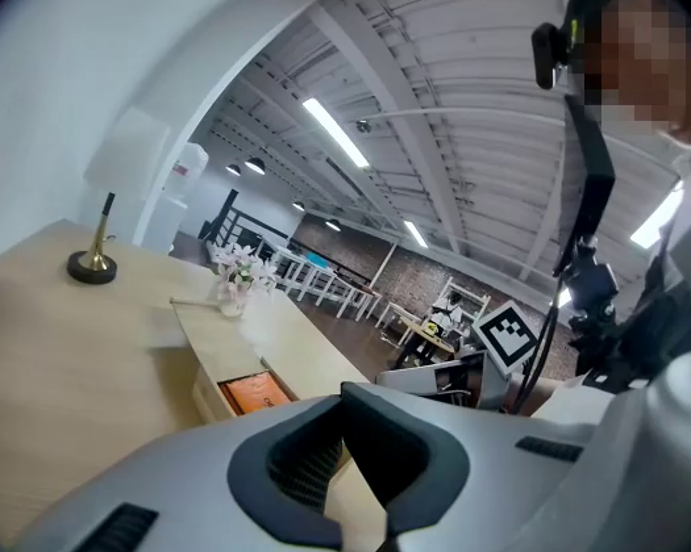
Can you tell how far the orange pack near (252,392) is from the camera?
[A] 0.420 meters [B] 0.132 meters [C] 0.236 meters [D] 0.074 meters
[C] 0.236 meters
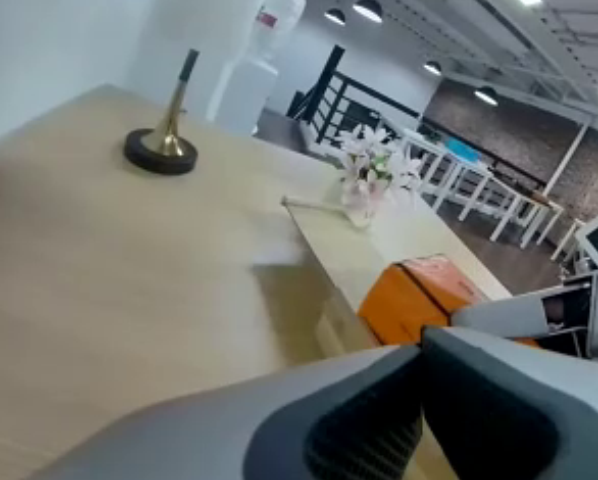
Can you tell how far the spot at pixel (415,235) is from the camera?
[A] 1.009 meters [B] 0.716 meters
[B] 0.716 meters
